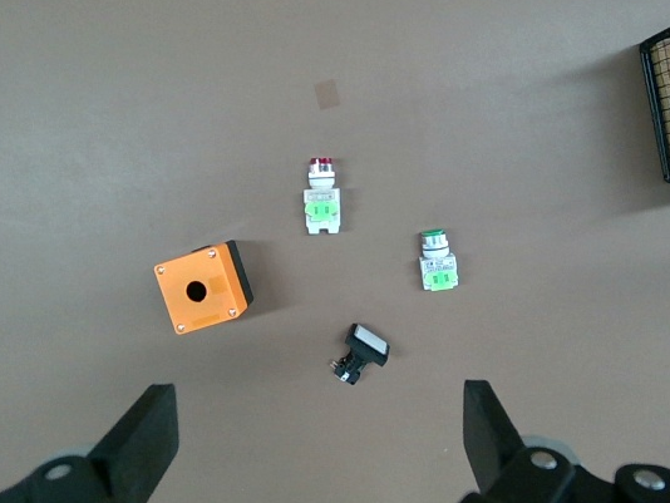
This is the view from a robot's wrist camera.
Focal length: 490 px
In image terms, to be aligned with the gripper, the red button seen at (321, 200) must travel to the right.
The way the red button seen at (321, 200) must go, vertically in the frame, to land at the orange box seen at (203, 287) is down.
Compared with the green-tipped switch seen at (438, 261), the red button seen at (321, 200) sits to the left in the photo.
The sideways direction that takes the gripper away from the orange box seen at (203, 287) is right.
